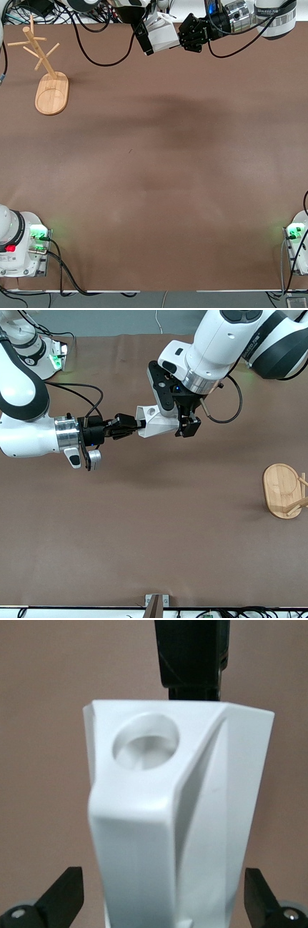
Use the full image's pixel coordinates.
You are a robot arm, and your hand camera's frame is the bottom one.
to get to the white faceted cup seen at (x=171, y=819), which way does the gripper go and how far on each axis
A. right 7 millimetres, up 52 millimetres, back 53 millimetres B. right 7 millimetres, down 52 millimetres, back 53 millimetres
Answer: A
